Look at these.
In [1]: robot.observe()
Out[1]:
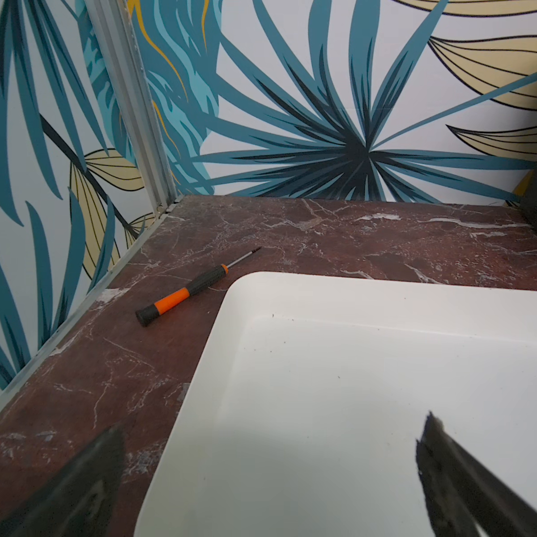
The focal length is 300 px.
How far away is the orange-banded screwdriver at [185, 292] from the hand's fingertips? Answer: The gap between the jaw tips and the orange-banded screwdriver at [185, 292] is about 21.0 centimetres.
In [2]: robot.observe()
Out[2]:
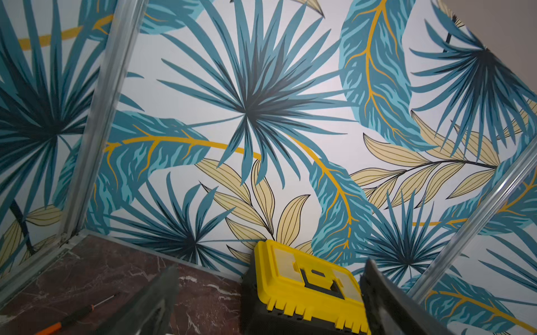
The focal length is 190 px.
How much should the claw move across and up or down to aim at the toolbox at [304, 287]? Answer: To face the toolbox at [304, 287] head-on, the hand should translate 8.9 centimetres to the right and 36.6 centimetres down.
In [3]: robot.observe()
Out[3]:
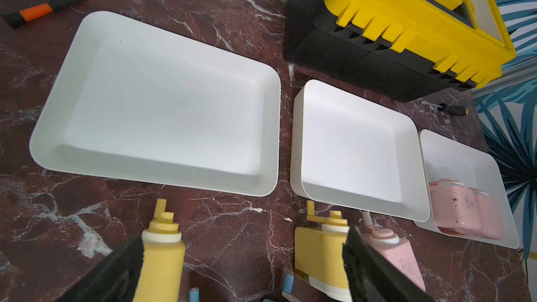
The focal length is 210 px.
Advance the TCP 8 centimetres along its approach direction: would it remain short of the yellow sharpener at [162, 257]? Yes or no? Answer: No
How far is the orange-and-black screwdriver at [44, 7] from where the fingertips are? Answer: The distance from the fingertips to the orange-and-black screwdriver at [44, 7] is 35.7 centimetres.
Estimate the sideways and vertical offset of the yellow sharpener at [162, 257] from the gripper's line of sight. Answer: Lining the jaws up with the yellow sharpener at [162, 257] requires a translation of 6.7 centimetres to the left and 8.1 centimetres down.
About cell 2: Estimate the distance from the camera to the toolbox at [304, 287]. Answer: The z-distance from the camera to the toolbox at [304, 287] is 46.0 centimetres.
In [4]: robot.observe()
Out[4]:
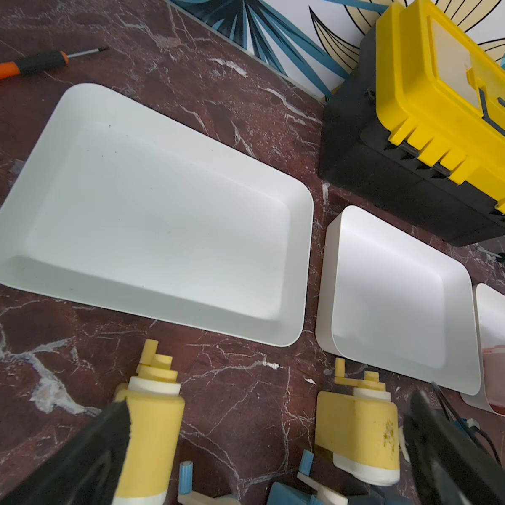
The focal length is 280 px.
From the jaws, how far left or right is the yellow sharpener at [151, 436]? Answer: The sideways correction needed to align the end effector with the yellow sharpener at [151, 436] is 7.1 centimetres to the left.
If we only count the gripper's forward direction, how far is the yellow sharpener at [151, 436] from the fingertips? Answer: The along-axis distance from the fingertips to the yellow sharpener at [151, 436] works out to 4.7 centimetres.
